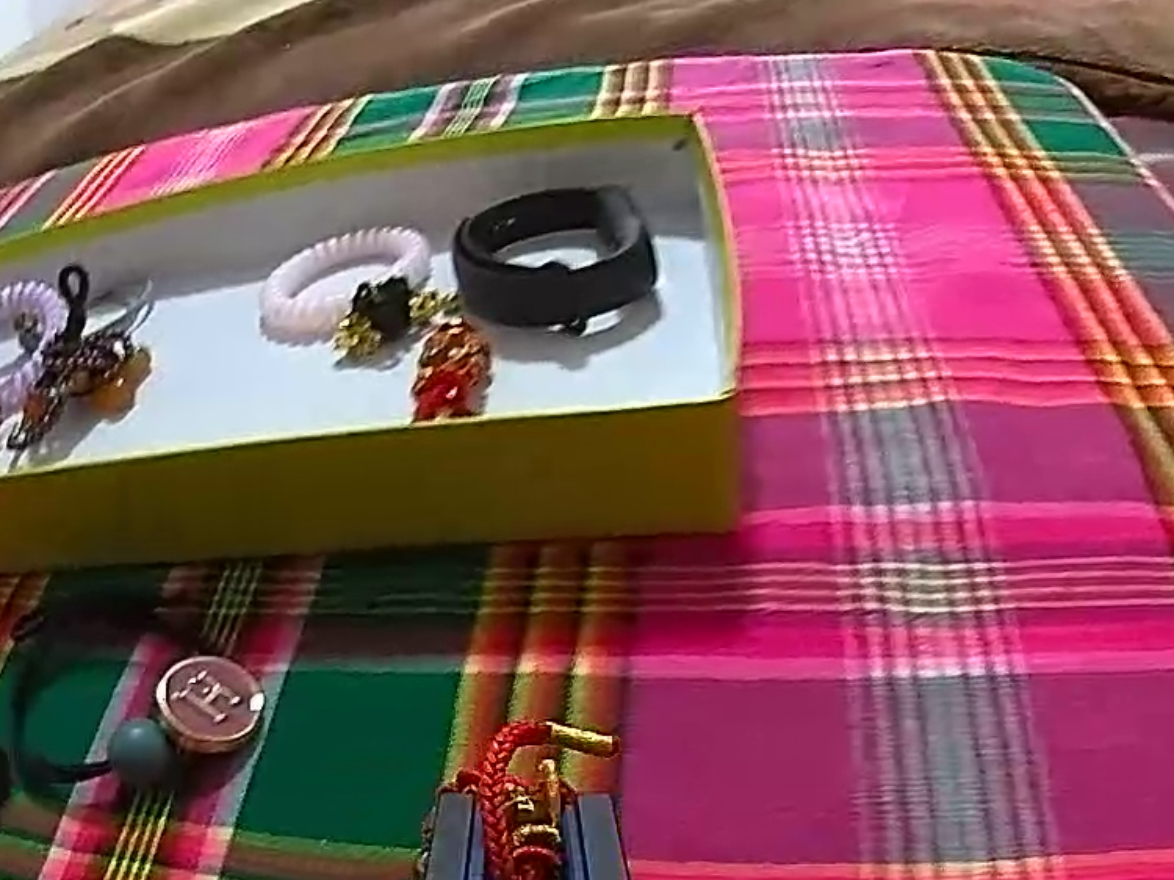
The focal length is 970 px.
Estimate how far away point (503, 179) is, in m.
0.283
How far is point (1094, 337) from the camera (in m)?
0.212
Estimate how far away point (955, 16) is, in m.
0.596
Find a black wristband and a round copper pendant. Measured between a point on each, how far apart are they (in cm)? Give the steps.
Black wristband: pixel (507, 293), depth ≈ 23.7 cm
Round copper pendant: pixel (212, 703), depth ≈ 17.4 cm
Gap in the image plane ≈ 11.1 cm
Depth gap = 23.7 - 17.4 = 6.3 cm
Straight-line distance = √(gap in the image plane² + depth gap²) = √(11.1² + 6.3²) = 12.8 cm
